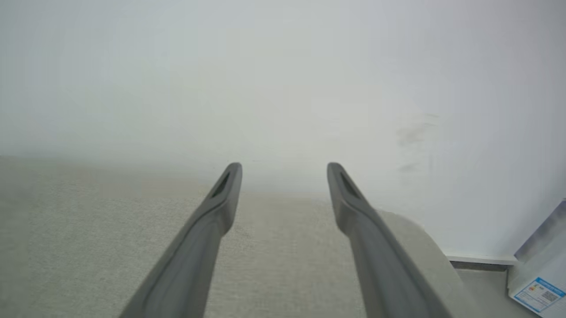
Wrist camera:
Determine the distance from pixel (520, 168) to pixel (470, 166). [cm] 15.2 cm
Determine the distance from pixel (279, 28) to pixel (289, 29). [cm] 2.2 cm
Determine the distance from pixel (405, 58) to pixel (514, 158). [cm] 43.0 cm
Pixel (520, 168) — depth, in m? 0.569 m
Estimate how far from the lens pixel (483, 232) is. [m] 0.679 m
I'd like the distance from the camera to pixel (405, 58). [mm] 460 mm
